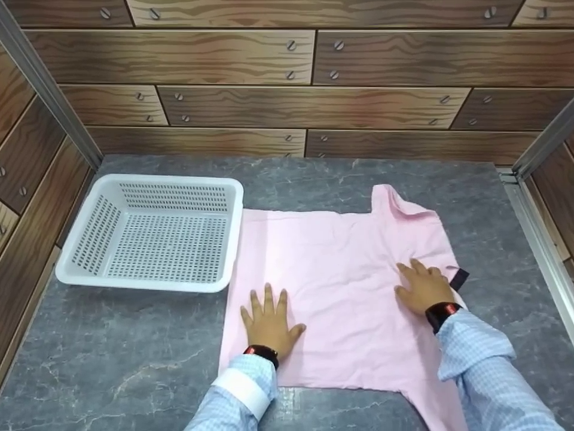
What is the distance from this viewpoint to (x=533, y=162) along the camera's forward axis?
2.936 feet

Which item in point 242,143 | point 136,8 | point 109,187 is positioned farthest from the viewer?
point 242,143

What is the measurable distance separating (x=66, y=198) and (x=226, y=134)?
446 millimetres

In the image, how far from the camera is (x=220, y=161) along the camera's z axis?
2.944ft

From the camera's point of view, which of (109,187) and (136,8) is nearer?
(136,8)

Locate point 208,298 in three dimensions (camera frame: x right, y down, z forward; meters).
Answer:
(-0.170, 0.180, 0.699)

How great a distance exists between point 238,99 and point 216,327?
1.673 ft

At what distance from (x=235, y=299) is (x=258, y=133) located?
426 mm

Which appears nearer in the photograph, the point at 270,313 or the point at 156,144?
the point at 270,313

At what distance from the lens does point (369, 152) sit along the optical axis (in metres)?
0.898

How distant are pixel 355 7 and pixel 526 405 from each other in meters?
0.650

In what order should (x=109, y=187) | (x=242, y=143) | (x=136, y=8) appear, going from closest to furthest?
(x=136, y=8)
(x=109, y=187)
(x=242, y=143)

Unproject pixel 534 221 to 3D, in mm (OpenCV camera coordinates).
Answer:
(634, 14, 868)

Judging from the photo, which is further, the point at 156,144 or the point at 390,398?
the point at 156,144

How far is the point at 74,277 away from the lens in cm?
61.2

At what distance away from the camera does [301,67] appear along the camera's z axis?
0.683 meters

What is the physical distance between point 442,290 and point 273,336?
33.4 cm

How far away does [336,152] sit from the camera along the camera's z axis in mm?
897

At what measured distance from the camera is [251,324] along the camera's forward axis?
0.637 metres

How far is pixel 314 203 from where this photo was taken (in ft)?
2.734

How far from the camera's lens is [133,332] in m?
0.659

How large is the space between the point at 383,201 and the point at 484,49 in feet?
1.215

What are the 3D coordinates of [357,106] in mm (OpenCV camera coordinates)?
(165, -257, 772)
